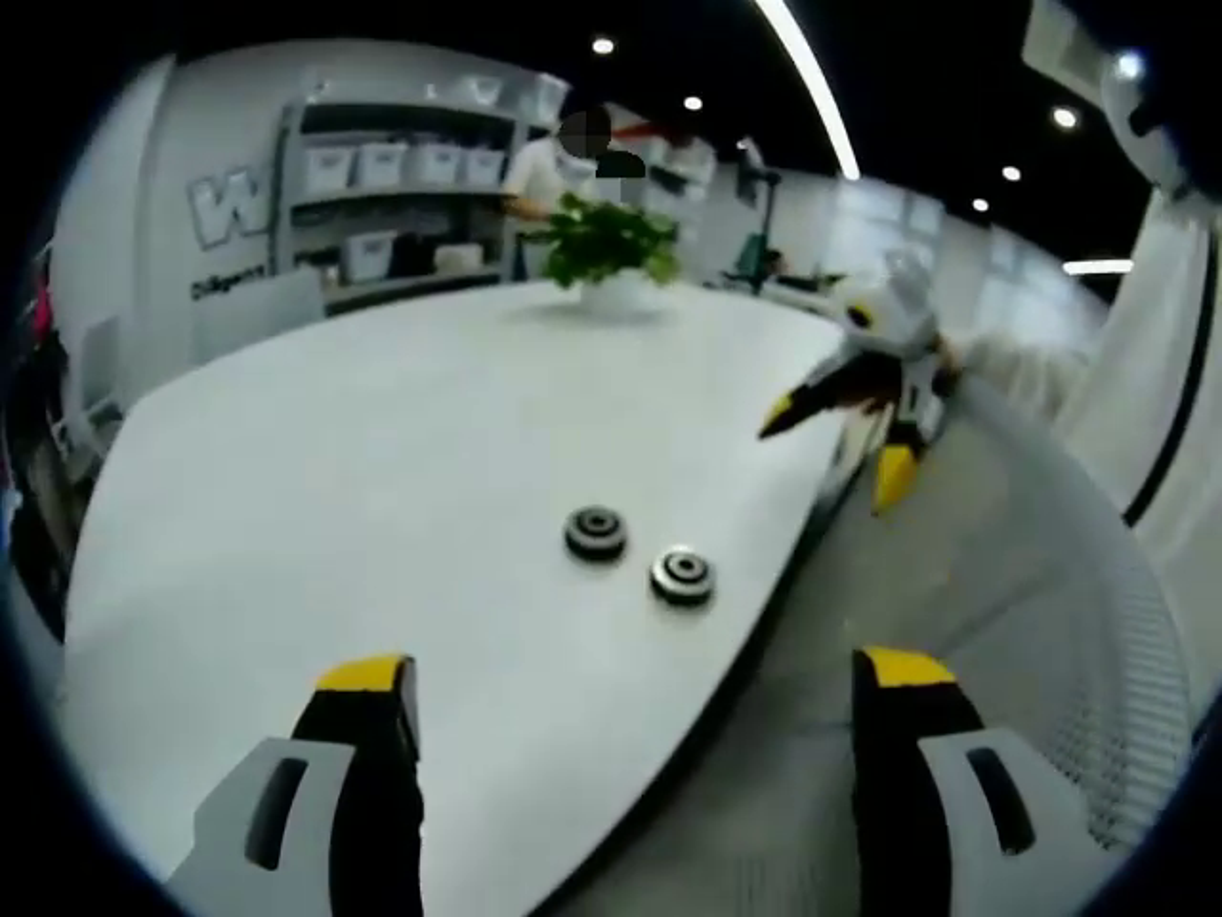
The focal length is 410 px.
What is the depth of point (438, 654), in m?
0.191
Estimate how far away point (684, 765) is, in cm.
17.3
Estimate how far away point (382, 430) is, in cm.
38.3
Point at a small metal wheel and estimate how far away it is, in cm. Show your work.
Location: (596, 533)
Endpoints: (566, 534), (625, 534)
Span in pixels = 625 − 566 = 59 px
Actual span ≈ 4.0 cm
Distance = focal length × actual span / span in pixels = 410 × 4.0 / 59 = 27.8 cm
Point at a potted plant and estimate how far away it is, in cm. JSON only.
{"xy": [608, 247], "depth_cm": 80.1}
